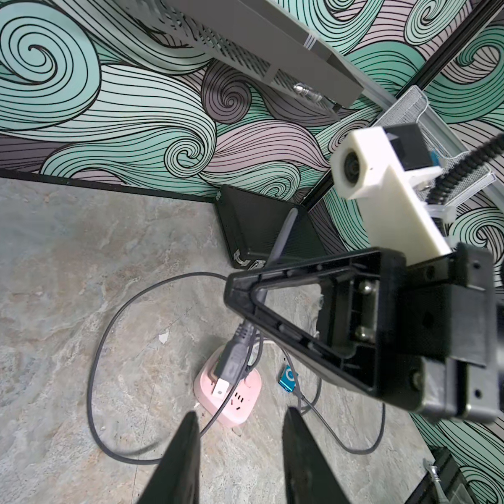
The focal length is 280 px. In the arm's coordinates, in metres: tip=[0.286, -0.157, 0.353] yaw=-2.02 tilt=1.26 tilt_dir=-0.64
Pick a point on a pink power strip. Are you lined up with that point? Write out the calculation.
Pink power strip: pixel (234, 415)
Spot straight below the gripper: (87, 500)
Offset right in the image ~ 0.173 m
Offset up in the image ~ 0.099 m
Image right, in the arm's axes = (cos(yaw), sin(yaw)) = (cos(-2.02), sin(-2.02)) = (-0.434, -0.901)
Image up, in the arm's axes = (-sin(yaw), cos(yaw)) = (0.901, -0.434)
Move = offset right * image right + offset up * image up = 0.173 * (-0.434, -0.901) + 0.099 * (0.901, -0.434) = (0.014, -0.199) m
Goal = tip + move = (0.286, -0.157) + (0.014, -0.199) = (0.300, -0.356) m
Distance to move = sqrt(0.014**2 + (-0.199)**2) = 0.199 m
Lined up (within 0.02 m)? 0.199 >= 0.02, so no
